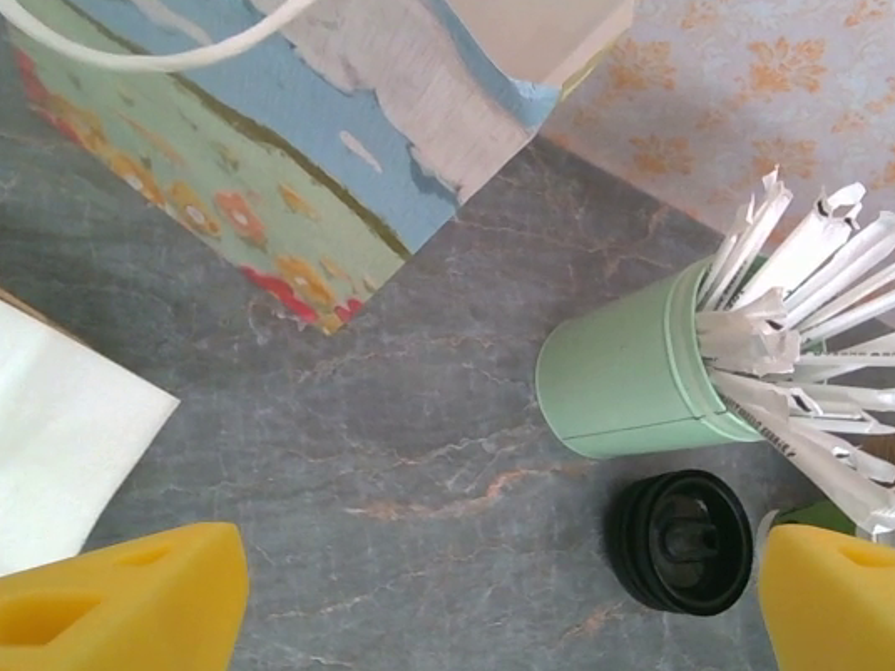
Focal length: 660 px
The real-world width of the black lid is close to 94 millimeters.
The depth at the black lid is 436 millimeters.
